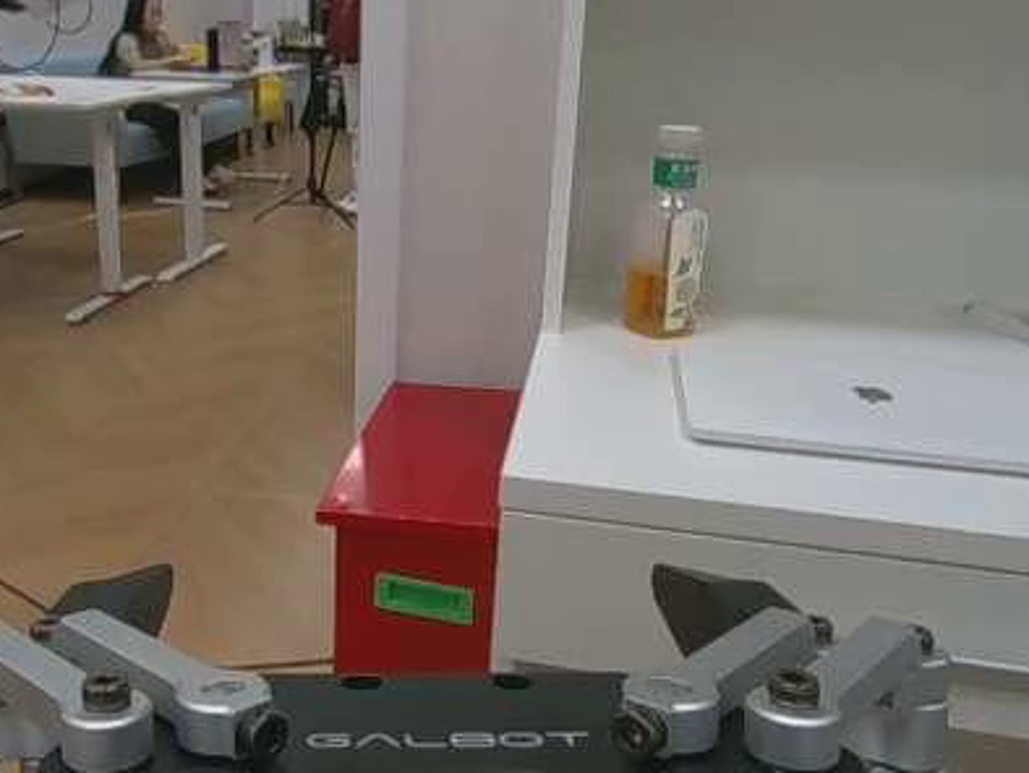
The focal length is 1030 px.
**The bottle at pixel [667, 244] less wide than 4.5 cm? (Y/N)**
N.

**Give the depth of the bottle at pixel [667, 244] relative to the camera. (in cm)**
About 96.7 cm.

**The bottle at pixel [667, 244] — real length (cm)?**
About 19.7 cm.

